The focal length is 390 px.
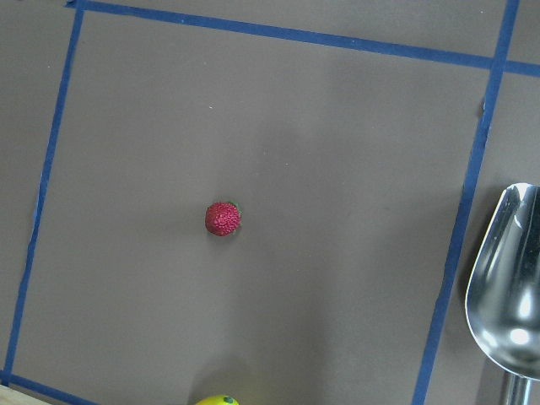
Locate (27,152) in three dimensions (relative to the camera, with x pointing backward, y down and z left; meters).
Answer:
(-0.405, -0.051, 0.253)

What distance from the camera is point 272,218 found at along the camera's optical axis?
0.360m

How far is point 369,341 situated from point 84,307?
0.280m

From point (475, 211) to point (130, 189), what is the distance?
0.318 meters

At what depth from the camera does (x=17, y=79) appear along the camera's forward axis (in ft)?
1.339

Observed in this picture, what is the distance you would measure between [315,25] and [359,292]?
24.4 centimetres

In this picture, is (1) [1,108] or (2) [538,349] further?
(1) [1,108]

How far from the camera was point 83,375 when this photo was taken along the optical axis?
15.47 inches

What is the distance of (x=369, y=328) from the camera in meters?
0.344

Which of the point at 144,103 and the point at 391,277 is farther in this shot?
the point at 144,103

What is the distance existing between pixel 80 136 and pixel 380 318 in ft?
1.113

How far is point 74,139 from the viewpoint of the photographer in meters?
0.396

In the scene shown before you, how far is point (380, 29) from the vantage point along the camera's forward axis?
1.128ft

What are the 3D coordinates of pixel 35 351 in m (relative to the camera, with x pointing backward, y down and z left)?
(-0.403, 0.156, 0.243)

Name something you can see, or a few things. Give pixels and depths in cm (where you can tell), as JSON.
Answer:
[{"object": "small dark-red strawberry", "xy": [224, 218], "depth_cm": 34.0}, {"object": "mirror-polished metal scoop", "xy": [511, 287]}]

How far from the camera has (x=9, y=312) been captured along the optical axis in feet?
1.340

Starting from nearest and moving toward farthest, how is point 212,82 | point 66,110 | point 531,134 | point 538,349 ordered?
point 538,349
point 531,134
point 212,82
point 66,110

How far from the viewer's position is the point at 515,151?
0.324 meters
